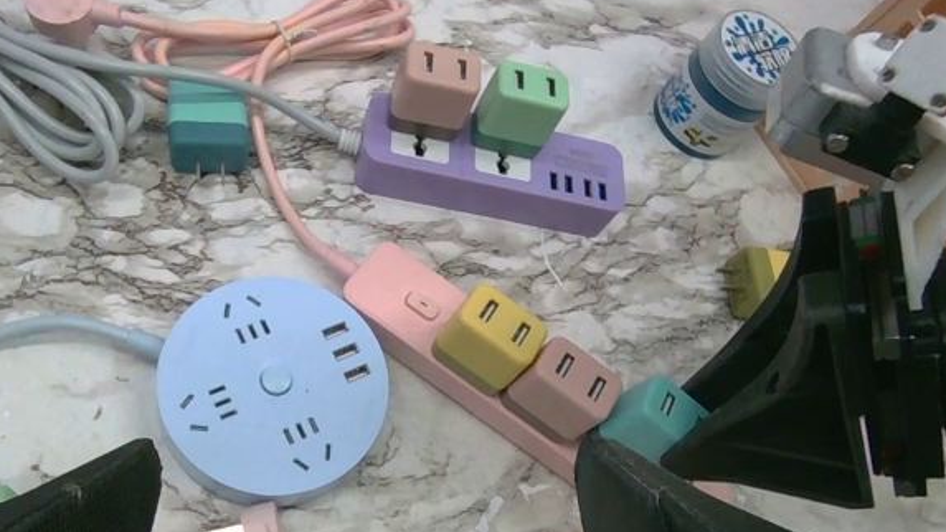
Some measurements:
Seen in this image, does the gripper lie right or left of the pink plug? right
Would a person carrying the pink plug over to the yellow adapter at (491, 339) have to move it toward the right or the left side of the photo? right
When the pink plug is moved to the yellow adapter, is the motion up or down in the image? down
